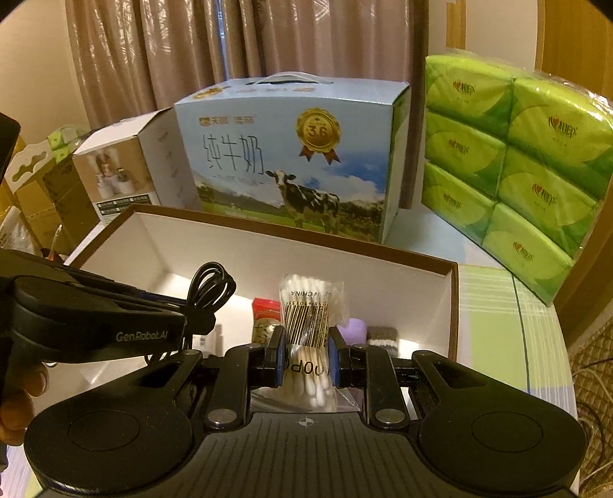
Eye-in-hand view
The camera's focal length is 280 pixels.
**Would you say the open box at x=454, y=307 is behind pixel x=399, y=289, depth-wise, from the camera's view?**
no

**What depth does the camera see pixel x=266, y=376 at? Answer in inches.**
Around 3.5 in.

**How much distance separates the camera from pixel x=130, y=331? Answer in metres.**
Somewhere near 0.101 m.

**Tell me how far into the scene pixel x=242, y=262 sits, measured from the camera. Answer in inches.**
11.0 in, roughly.

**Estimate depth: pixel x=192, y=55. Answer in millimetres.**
About 925 mm from the camera.

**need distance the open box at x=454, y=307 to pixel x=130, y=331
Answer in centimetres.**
That's roughly 18.3 cm.

